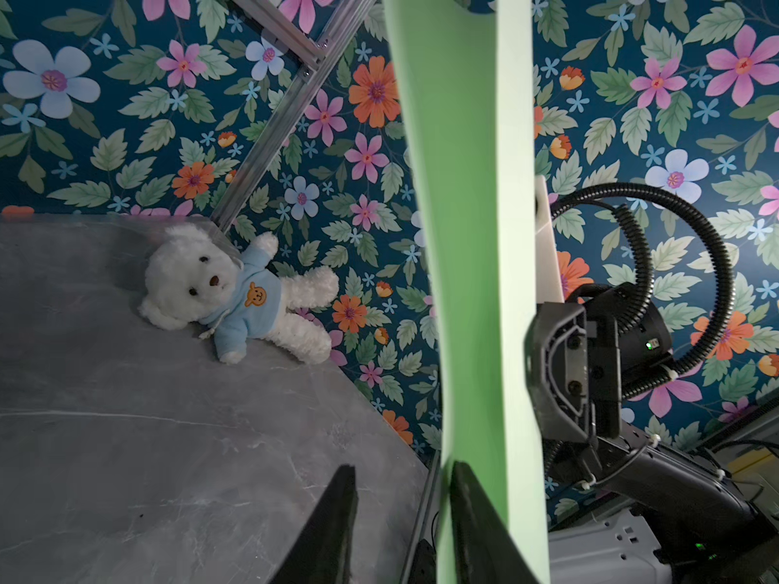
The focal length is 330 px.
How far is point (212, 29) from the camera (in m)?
0.477
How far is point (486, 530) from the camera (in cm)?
6.9
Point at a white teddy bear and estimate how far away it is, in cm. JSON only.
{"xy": [217, 290], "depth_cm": 48.3}
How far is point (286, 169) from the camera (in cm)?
73.9
